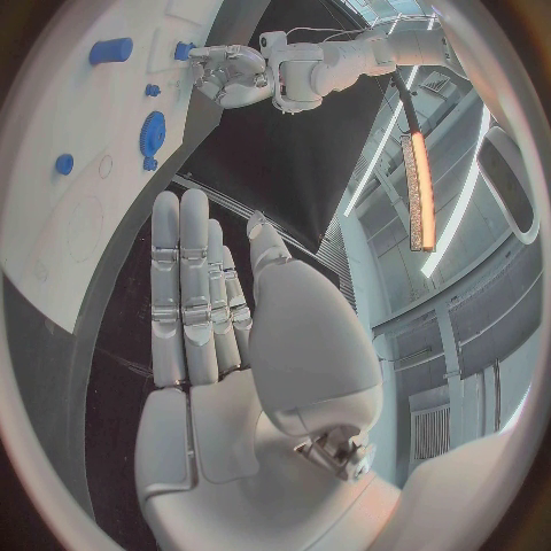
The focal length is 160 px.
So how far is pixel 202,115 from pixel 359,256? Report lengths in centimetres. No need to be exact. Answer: ~244 centimetres
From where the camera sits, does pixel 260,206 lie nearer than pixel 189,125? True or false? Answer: false
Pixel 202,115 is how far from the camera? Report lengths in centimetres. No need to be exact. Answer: 34 centimetres from the camera.
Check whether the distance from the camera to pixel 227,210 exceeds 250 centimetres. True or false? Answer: false
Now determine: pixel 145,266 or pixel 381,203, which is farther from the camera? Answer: I'd go with pixel 381,203.
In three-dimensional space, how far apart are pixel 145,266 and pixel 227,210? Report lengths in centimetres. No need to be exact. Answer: I'd say 59 centimetres.
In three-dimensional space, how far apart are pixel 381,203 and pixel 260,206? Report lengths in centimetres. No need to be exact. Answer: Around 267 centimetres.
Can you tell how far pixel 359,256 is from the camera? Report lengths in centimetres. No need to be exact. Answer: Its depth is about 217 centimetres.
